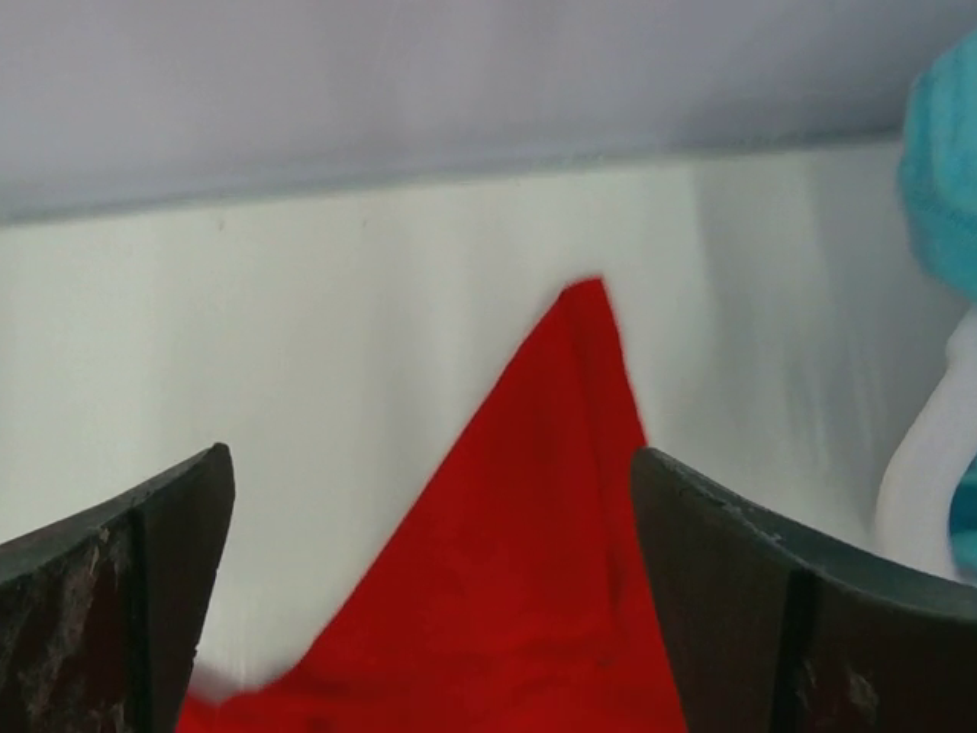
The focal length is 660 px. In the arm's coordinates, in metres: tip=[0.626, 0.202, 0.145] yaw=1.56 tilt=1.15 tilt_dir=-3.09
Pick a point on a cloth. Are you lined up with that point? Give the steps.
Cloth: at (518, 519)
Where the gripper would land, going straight down: (479, 503)
Offset right in the image ≈ 0.015 m
Offset up in the image ≈ -0.007 m
Image right, in the arm's axes = (cos(yaw), sin(yaw)) = (cos(1.56), sin(1.56)) = (0.011, 1.000)
Image up, in the arm's axes = (-sin(yaw), cos(yaw)) = (-1.000, 0.011)
Move = offset right × image right + offset up × image up = 0.015 × (0.011, 1.000) + (-0.007) × (-1.000, 0.011) = (0.007, 0.015) m
Target = tip + move = (0.626, 0.202) + (0.007, 0.015) = (0.633, 0.217) m
Length of the move = √(0.007² + 0.015²) = 0.017 m
Lined up (within 0.02 m)? 0.017 < 0.02, so yes
